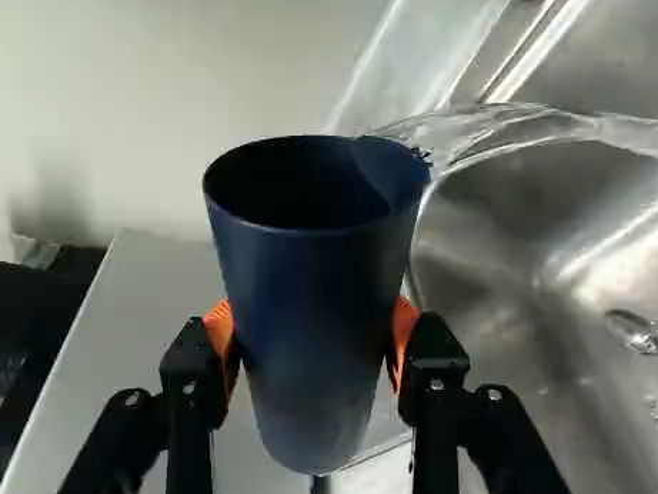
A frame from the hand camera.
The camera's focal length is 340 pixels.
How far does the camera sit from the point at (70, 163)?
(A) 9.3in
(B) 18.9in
B
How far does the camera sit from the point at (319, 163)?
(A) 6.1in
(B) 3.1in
A
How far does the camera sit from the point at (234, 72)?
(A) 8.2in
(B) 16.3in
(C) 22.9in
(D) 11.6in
B
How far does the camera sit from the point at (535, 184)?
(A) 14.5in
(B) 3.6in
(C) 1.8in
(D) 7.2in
A
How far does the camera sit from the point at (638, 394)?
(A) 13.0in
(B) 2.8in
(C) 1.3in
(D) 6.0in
A
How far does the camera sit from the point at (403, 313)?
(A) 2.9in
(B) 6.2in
B
